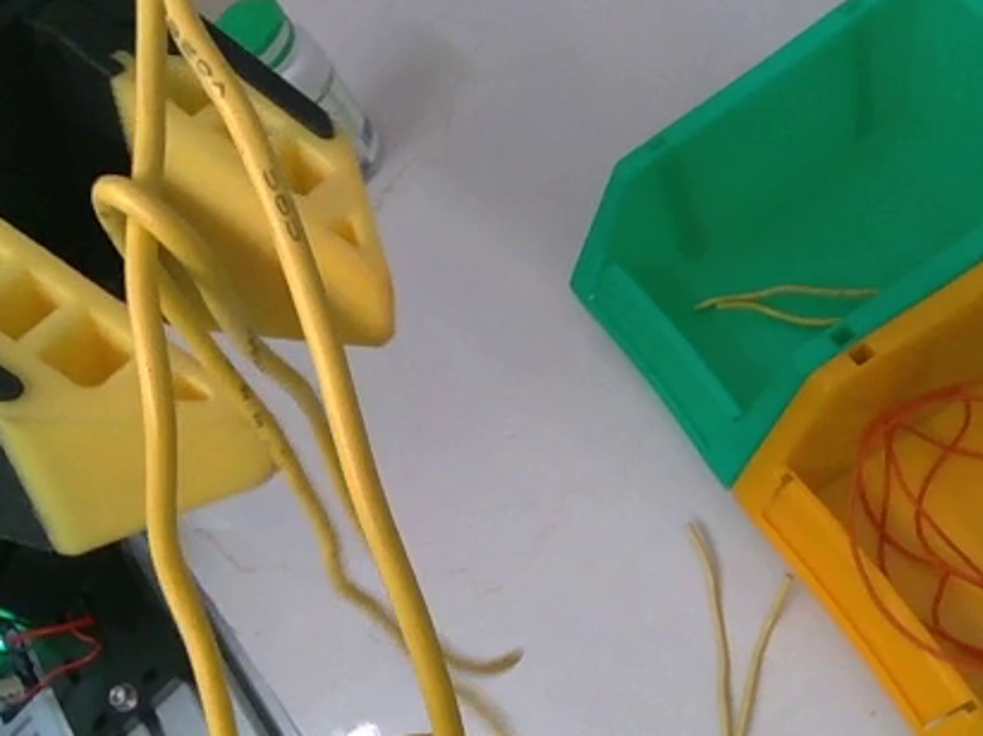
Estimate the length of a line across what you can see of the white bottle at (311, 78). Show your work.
Real size ≈ 10.6 cm
Endpoints: (238, 2), (379, 148)
Size in the image = sqrt((379 - 238)^2 + (148 - 2)^2) = 203 px
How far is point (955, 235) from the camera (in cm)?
38.5
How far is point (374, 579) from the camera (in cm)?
43.7
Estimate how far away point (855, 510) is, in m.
0.358
